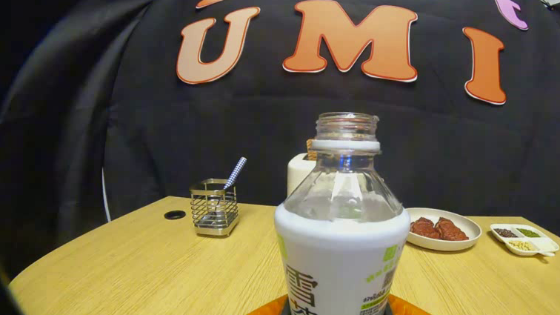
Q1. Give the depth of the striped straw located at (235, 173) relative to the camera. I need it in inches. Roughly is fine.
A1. The striped straw located at (235, 173) sits about 19 in away.

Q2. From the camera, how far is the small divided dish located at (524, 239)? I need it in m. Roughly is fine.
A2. The camera is 0.26 m from the small divided dish located at (524, 239).

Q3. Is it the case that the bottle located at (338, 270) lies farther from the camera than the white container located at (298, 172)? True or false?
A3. false

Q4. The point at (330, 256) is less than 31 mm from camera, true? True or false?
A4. false

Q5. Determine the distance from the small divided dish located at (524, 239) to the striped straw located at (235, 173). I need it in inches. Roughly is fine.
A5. About 24 in.

